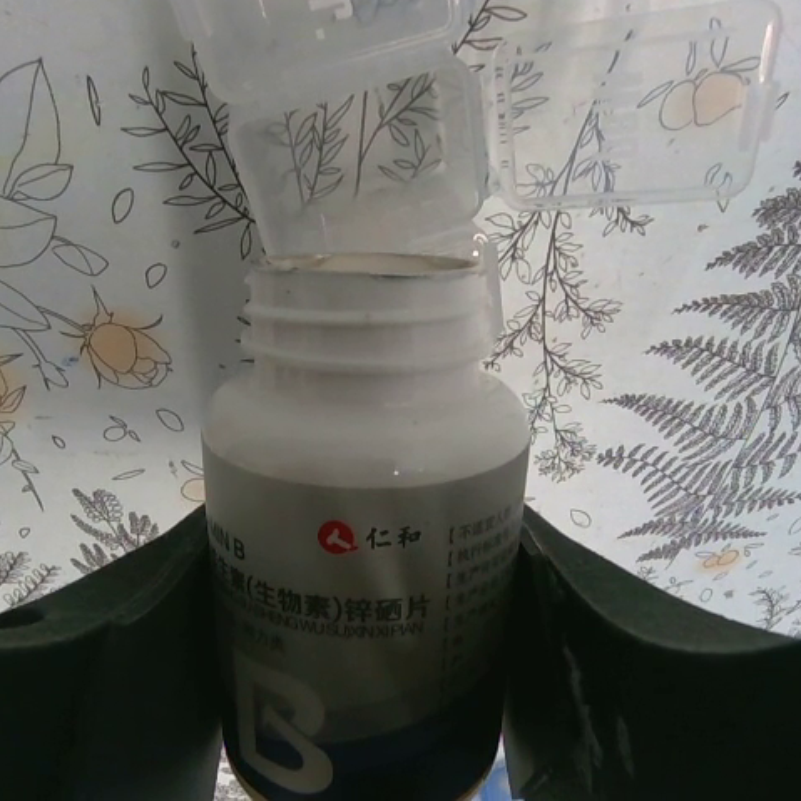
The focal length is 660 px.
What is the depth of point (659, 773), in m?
0.06
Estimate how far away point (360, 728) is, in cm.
9.7
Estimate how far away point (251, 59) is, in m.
0.09
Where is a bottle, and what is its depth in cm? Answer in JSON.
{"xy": [365, 450], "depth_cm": 8.6}
